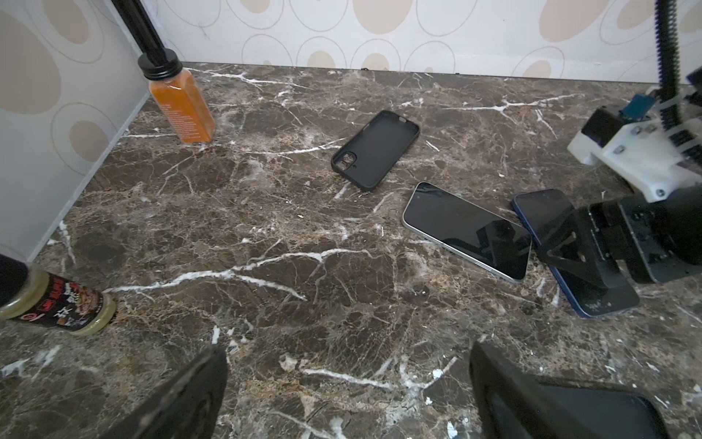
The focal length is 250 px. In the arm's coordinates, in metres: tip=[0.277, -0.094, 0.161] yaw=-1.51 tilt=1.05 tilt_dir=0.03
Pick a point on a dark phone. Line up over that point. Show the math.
Dark phone: pixel (447, 220)
Going straight down, the gripper lands at: (337, 381)
Error right in the image ≈ 0.131 m
Error up in the image ≈ 0.154 m
Image right, in the arm's axes = (cos(yaw), sin(yaw)) = (cos(-1.51), sin(-1.51)) = (0.061, -0.998)
Image up, in the arm's axes = (-sin(yaw), cos(yaw)) = (0.998, 0.061)
Move = error right × image right + error up × image up = 0.131 × (0.061, -0.998) + 0.154 × (0.998, 0.061) = (0.162, -0.121) m
Goal = tip + move = (0.277, -0.094) + (0.162, -0.121) = (0.439, -0.215) m
Length of the move = √(0.162² + (-0.121)²) = 0.202 m
Lined up before the move (within 0.02 m)? 0.202 ≥ 0.02, so no
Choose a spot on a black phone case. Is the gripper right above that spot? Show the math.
Black phone case: pixel (378, 147)
Going straight down, the gripper lands at: (337, 381)
Error right in the image ≈ 0.058 m
Error up in the image ≈ 0.276 m
Image right, in the arm's axes = (cos(yaw), sin(yaw)) = (cos(-1.51), sin(-1.51)) = (0.061, -0.998)
Image up, in the arm's axes = (-sin(yaw), cos(yaw)) = (0.998, 0.061)
Move = error right × image right + error up × image up = 0.058 × (0.061, -0.998) + 0.276 × (0.998, 0.061) = (0.279, -0.041) m
Goal = tip + move = (0.277, -0.094) + (0.279, -0.041) = (0.556, -0.135) m
Length of the move = √(0.279² + (-0.041)²) = 0.282 m
Lined up (within 0.02 m)? 0.282 ≥ 0.02, so no
